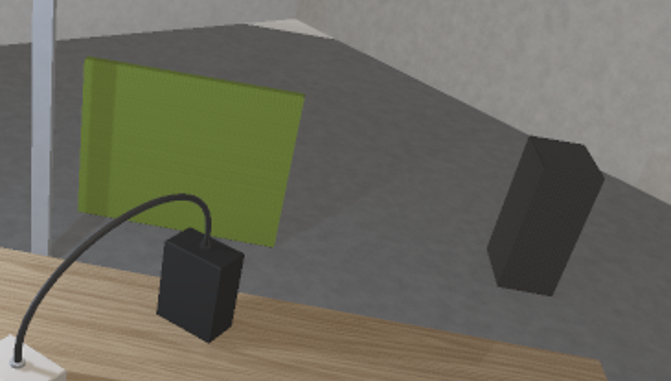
Operator: Depth order question: does the point at (265,310) come after the point at (98,376) going away from the camera?
Robot: Yep.
Operator: Give an estimate of the distance between the point at (168,278) and the point at (227,275). Answer in m. Leave out the unit.
Robot: 0.11
Operator: If I'm looking through this camera, how far away is the point at (168,323), in m? Leave out the unit.
Robot: 1.35
Operator: Which is nearest the camera out of the point at (21,380) and the point at (168,278)?
Robot: point at (21,380)
Operator: From where this photo was taken, how far away is the point at (203,131), in m? Leave out the unit.
Robot: 2.80
Operator: Guess how far the point at (227,275) is from the lens. Answer in m. Leave out the unit.
Robot: 1.28
